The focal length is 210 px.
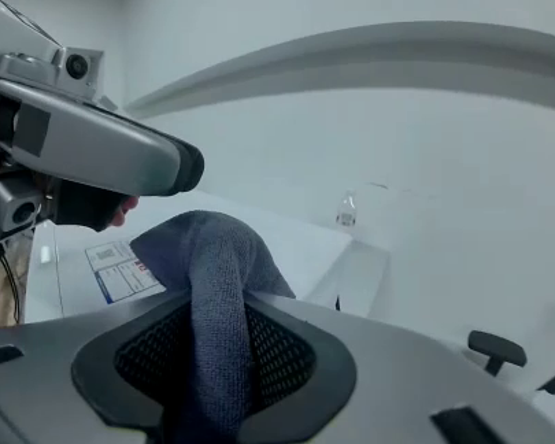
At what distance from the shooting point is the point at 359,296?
558 mm

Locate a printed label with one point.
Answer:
(119, 276)

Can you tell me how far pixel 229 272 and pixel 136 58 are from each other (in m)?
2.145

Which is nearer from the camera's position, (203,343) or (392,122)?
(203,343)

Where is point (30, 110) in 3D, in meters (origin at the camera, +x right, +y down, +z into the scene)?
(-0.085, -0.038, 0.033)

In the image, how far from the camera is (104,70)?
1.273 m

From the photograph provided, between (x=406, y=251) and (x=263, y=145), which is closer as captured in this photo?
(x=406, y=251)

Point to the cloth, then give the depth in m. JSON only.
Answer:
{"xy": [214, 276], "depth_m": 0.094}

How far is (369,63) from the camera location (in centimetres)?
61.8

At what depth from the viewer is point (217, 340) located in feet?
0.265

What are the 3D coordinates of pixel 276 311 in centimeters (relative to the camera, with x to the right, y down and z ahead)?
(0.1, 3.8, 8.8)

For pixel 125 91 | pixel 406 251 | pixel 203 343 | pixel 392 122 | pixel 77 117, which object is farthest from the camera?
pixel 125 91

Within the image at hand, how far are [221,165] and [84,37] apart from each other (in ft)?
6.990

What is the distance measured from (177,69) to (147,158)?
1.353m

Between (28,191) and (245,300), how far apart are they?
0.143m

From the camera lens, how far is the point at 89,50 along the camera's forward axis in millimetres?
1077

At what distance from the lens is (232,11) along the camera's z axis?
642 millimetres

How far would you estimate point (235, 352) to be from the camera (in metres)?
0.081

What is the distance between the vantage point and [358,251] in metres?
0.780
